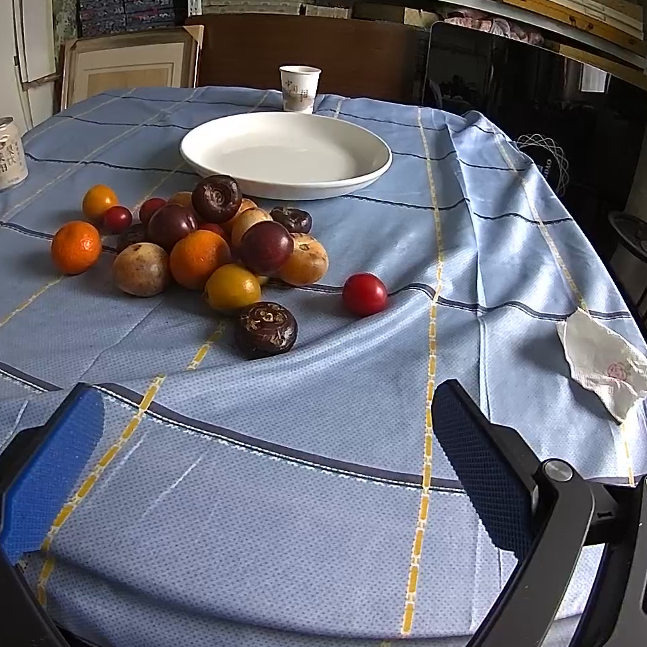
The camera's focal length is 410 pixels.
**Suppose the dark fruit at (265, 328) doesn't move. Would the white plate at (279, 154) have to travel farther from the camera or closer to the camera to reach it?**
Closer.

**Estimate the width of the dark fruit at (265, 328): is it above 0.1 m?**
No.

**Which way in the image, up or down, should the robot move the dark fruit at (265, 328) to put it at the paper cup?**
Up.

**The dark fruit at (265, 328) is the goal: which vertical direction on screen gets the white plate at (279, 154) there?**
Down.

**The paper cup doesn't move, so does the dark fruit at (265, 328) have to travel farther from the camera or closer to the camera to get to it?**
Farther.

